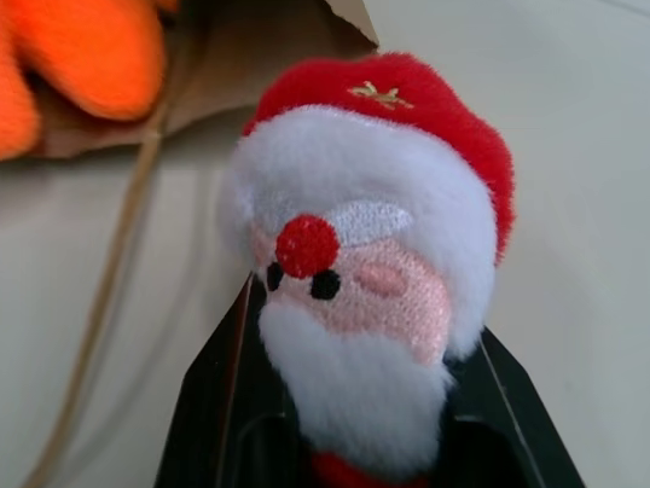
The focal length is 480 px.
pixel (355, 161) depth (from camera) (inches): 2.7
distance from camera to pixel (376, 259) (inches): 2.5
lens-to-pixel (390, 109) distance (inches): 3.0
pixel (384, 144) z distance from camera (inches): 2.7
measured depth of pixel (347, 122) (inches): 2.9
